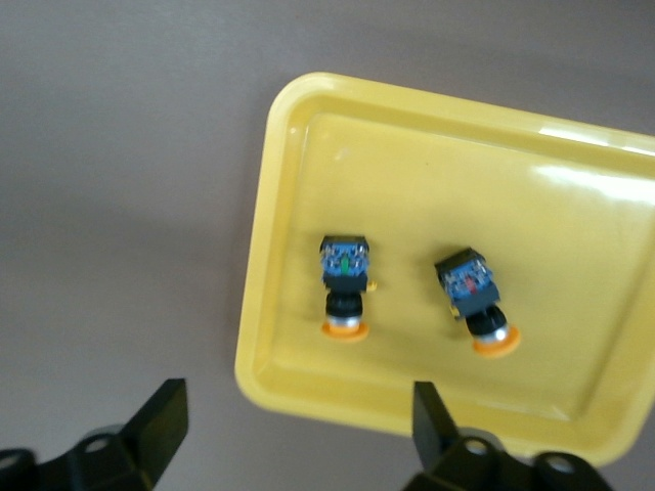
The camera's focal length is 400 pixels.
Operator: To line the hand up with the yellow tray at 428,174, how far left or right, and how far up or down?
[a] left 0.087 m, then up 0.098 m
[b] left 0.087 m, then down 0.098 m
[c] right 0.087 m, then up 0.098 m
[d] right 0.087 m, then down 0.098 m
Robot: c
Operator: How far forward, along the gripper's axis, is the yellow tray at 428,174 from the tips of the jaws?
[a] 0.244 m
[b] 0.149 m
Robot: b
